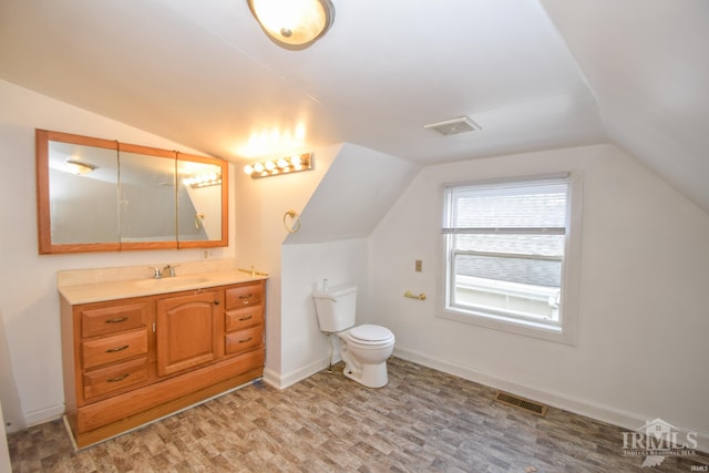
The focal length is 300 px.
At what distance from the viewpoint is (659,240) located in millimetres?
1982

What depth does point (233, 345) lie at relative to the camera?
250 cm

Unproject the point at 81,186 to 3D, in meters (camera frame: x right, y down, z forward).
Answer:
(-1.97, -0.36, 2.17)

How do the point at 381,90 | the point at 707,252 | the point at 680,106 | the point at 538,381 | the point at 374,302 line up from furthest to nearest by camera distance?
1. the point at 374,302
2. the point at 538,381
3. the point at 707,252
4. the point at 381,90
5. the point at 680,106

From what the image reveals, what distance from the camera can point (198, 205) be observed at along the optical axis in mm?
2762

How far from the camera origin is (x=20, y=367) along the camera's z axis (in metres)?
2.01

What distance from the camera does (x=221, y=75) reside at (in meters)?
1.54

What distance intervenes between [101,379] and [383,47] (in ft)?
8.01

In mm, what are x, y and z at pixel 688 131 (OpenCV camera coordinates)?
(1184, -373, 1068)

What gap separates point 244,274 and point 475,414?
2221mm

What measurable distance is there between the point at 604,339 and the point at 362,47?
98.2 inches

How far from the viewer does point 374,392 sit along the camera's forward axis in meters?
2.52

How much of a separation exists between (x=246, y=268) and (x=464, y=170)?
2.25 m

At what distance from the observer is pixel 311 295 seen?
111 inches

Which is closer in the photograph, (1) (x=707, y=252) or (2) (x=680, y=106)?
(2) (x=680, y=106)

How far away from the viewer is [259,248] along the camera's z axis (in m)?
2.75

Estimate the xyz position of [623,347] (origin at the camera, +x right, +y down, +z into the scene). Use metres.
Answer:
(1.87, 0.77, 2.10)

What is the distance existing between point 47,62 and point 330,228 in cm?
208

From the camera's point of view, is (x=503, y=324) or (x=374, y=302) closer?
(x=503, y=324)

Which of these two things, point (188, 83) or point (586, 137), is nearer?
point (188, 83)

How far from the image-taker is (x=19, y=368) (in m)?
2.01

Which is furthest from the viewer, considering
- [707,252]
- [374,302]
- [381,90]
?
[374,302]

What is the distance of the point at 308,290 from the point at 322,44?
6.74 ft
